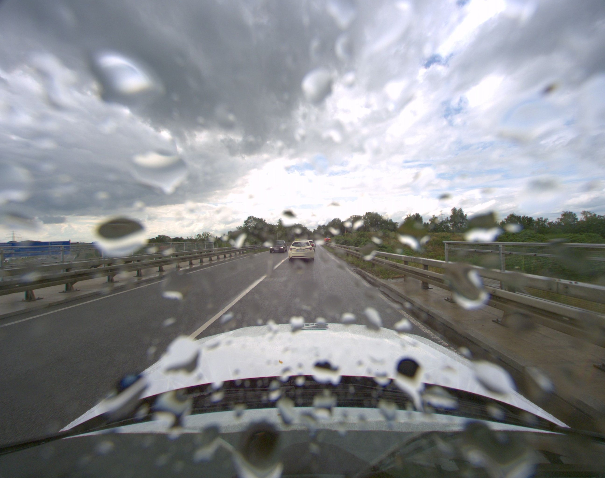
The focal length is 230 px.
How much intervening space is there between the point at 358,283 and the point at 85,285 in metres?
9.04

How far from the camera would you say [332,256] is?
792 inches

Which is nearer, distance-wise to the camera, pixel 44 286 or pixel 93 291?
pixel 44 286

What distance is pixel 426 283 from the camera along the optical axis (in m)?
6.30

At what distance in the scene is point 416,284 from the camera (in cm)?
678

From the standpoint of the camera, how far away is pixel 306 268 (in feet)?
39.3

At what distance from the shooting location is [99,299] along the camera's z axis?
6.03 metres

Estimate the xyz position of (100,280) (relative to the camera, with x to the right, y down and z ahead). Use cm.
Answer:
(-704, 144, 772)

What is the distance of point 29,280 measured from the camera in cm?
541

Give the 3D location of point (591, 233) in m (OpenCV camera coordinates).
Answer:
(90.27, -1.15, 71.85)

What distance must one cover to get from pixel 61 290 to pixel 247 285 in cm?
539

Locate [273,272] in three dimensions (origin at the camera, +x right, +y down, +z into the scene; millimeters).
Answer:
(-1568, 1607, 10614)

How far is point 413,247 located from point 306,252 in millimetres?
63762

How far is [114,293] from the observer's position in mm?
6883

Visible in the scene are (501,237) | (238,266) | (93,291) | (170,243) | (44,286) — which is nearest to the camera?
(44,286)

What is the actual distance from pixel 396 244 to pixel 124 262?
75419mm

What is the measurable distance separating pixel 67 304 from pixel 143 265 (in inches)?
148

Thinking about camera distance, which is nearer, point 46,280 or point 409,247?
point 46,280

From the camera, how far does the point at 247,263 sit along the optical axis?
1444cm

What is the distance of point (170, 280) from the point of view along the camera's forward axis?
877 centimetres

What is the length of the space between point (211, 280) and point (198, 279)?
88 cm

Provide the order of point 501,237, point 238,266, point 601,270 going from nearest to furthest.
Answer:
point 238,266 → point 601,270 → point 501,237

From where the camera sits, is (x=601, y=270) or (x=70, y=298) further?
(x=601, y=270)
